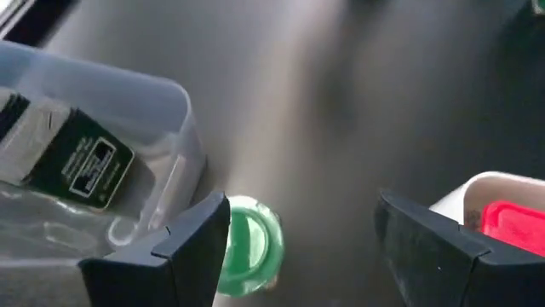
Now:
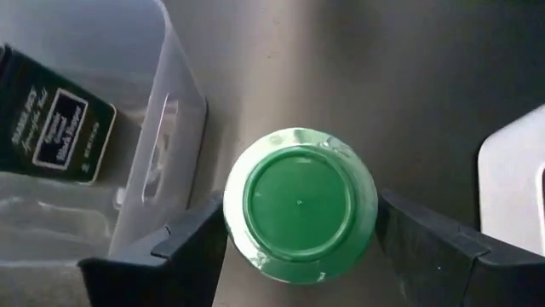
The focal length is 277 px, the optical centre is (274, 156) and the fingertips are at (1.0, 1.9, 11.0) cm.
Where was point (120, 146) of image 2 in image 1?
[130, 183]
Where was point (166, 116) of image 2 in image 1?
[176, 169]
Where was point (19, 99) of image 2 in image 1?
[73, 144]
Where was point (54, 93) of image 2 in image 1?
[95, 140]
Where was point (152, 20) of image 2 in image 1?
[176, 101]
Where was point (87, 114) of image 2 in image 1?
[113, 157]
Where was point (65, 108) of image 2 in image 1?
[100, 151]
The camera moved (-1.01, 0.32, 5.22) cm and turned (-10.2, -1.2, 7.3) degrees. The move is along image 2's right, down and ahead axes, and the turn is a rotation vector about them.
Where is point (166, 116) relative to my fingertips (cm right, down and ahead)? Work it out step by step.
Same point in image 1: (176, 169)
Lens distortion: small
With the camera's turn undone = (176, 169) rotated by (10.2, 1.2, -7.3) degrees = (181, 132)
Parallax in y = 132 − 116 = 16 px
Pixels from centre = 132 − 156 = -24 px
Depth = (focal length × move down − pixels from centre × move ahead) / parallax = (277 × 0.32 − (-24) × 5.22) / 16 = (88.64 − (-125.28)) / 16 = 213.92 / 16 = 13.4 cm
Right of the camera = (x − centre x) × depth / focal length = (166 − 274) × 13.4 / 277 = -5.2 cm
Down from the camera = (y − centre y) × depth / focal length = (116 − 156) × 13.4 / 277 = -1.9 cm
From the fingertips = (right, down, depth) − fingertips = (-5.2, -1.9, 13.4) − (1.0, 1.9, 11.0) = (-6.2, -3.8, 2.4) cm
Between the fingers? no
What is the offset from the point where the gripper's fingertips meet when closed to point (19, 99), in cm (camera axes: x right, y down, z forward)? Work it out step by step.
Same point in image 1: (73, 144)
Lens distortion: small
With the camera's turn undone = (73, 144) rotated by (10.2, 1.2, -7.3) degrees = (76, 120)
Parallax in x = 76 − 19 = 57 px
Pixels from centre = 76 − 274 = -198 px
Depth = (focal length × move right − pixels from centre × move ahead) / parallax = (277 × (-1.01) − (-198) × 5.22) / 57 = (-279.77 − (-1033.56)) / 57 = 753.79 / 57 = 13.2 cm
Right of the camera ≈ -12.4 cm
Down from the camera ≈ -2.7 cm
From the fingertips = (right, down, depth) − fingertips = (-12.4, -2.7, 13.2) − (1.0, 1.9, 11.0) = (-13.4, -4.6, 2.2) cm
Between the fingers? no
